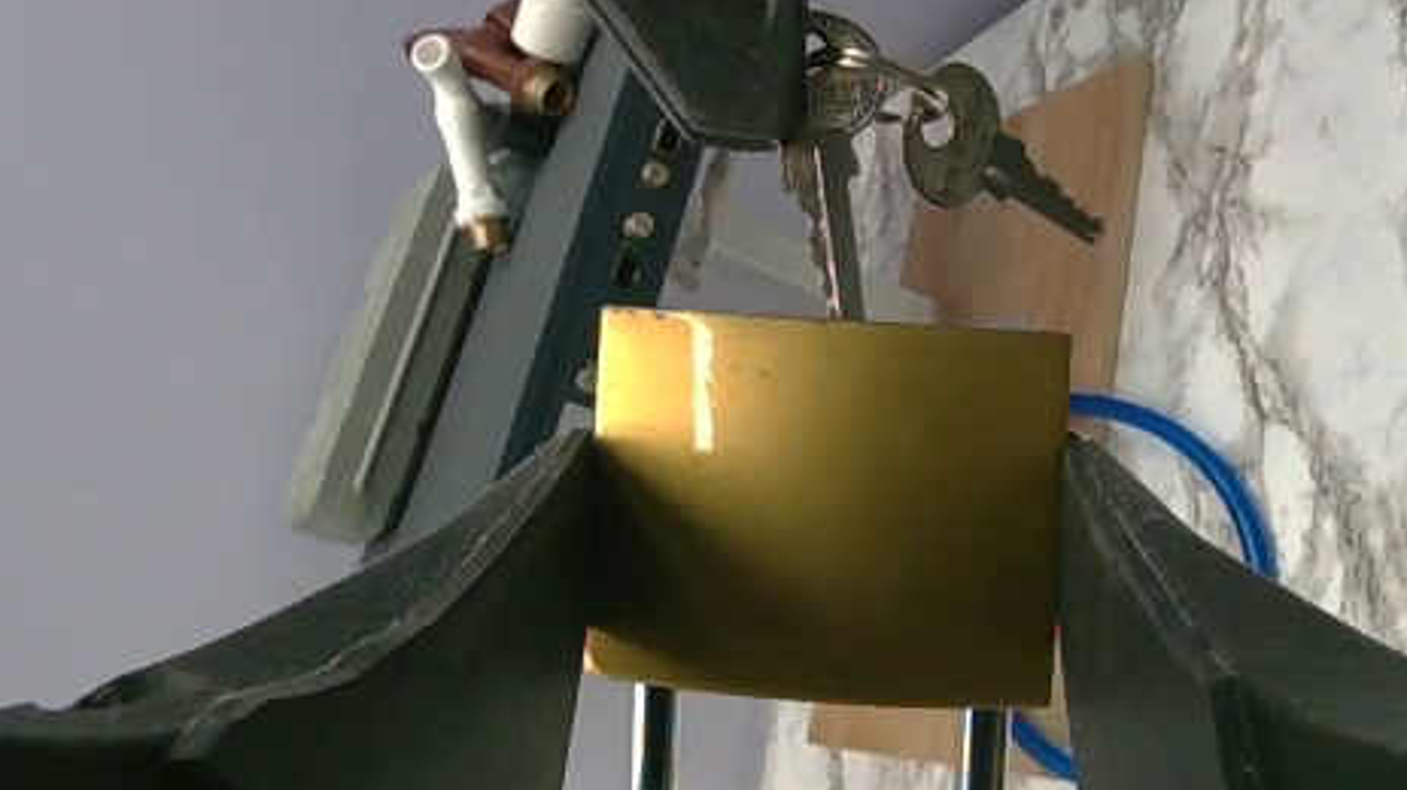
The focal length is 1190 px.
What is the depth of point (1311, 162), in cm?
62.7
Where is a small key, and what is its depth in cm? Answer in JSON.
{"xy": [980, 159], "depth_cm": 15.6}
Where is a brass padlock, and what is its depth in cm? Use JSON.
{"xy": [837, 490], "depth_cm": 13.8}
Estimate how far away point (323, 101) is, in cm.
76.7
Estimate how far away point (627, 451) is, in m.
0.140
